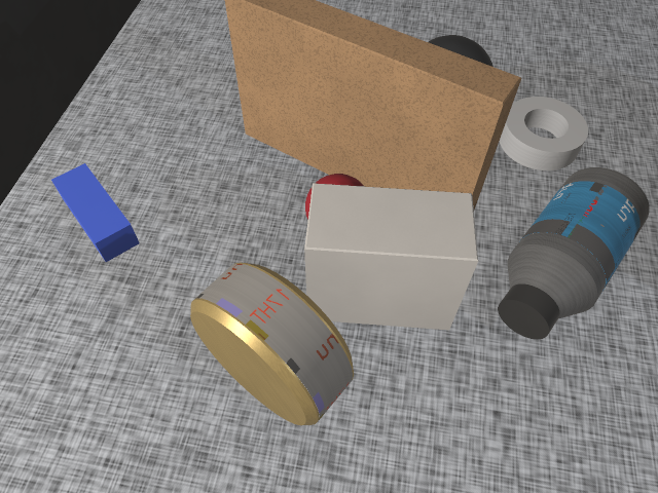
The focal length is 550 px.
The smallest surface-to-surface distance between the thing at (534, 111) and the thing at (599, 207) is 3.6 centimeters.
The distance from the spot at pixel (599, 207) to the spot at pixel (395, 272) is 13.1 centimeters.
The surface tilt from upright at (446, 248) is 90 degrees.
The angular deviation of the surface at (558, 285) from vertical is 54 degrees.
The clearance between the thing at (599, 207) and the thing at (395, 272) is 2.3 centimeters.
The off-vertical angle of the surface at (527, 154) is 0 degrees.
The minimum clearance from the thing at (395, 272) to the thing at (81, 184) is 11.6 centimeters.
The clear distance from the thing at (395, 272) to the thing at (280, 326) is 2.1 centimeters.
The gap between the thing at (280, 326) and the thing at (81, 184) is 9.1 centimeters.
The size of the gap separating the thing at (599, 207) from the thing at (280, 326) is 9.5 centimeters.
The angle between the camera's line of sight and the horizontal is 55 degrees.
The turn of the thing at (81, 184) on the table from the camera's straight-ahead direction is 40 degrees.
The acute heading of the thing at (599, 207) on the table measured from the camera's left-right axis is 51 degrees.
